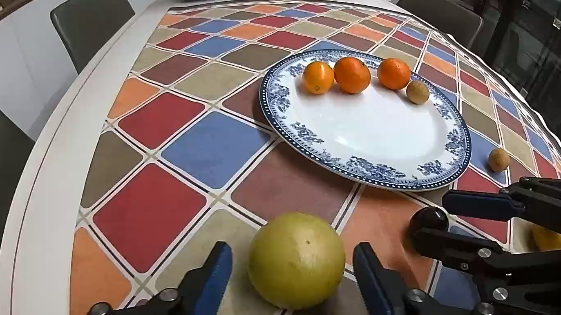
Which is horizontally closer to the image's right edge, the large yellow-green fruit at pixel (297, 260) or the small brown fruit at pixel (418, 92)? the small brown fruit
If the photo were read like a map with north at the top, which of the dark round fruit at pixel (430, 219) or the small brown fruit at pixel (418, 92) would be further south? the dark round fruit
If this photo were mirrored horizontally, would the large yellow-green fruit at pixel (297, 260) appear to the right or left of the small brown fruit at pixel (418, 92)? right
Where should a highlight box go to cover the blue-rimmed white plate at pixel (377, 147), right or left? right
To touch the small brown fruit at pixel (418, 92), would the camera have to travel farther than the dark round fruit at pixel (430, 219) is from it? yes
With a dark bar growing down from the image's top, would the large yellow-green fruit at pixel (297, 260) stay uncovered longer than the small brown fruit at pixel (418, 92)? yes
